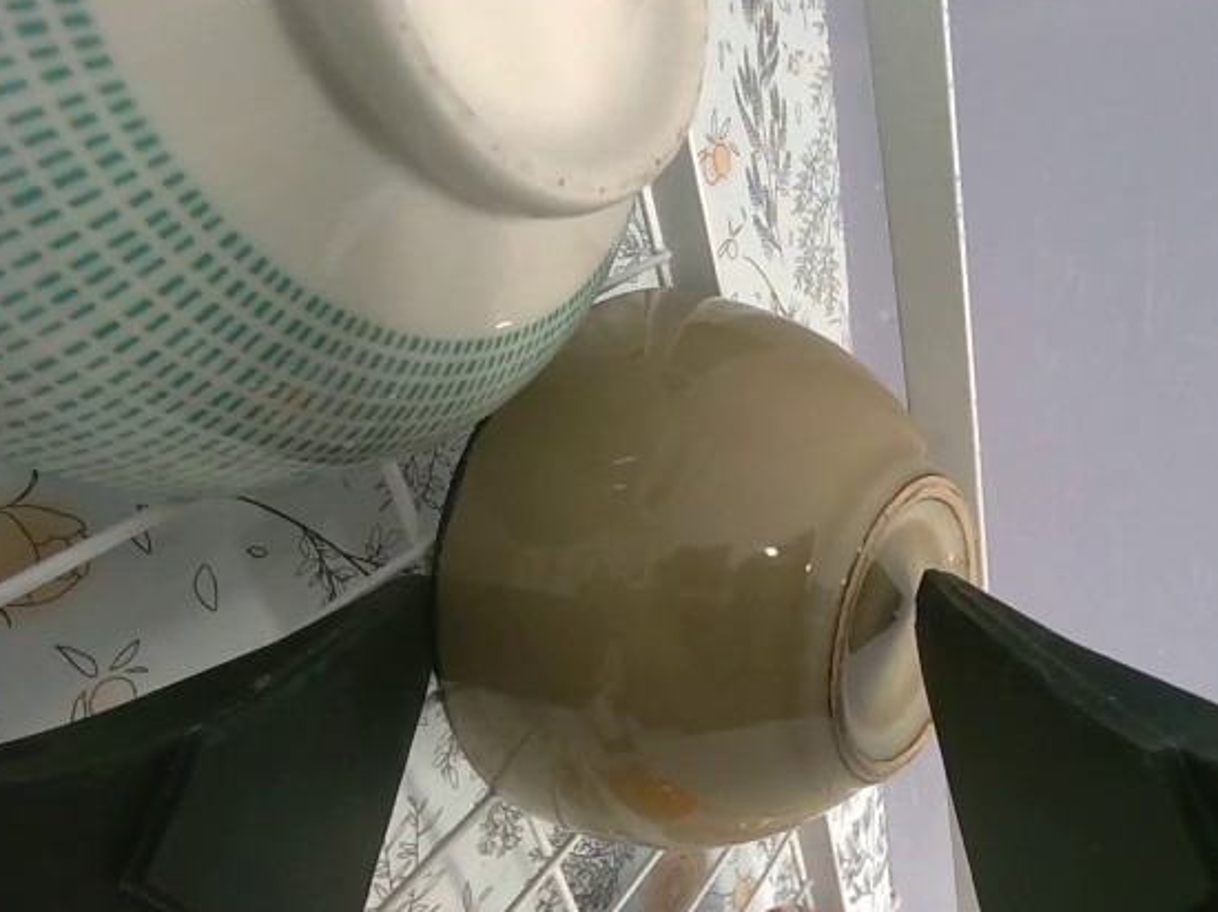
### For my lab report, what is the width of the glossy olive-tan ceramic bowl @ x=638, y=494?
~7.7 cm

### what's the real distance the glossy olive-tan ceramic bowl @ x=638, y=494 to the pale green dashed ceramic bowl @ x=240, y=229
~6.4 cm

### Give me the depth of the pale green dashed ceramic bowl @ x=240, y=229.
~7.4 cm

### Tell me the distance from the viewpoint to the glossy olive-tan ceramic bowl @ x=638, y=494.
~12.4 cm

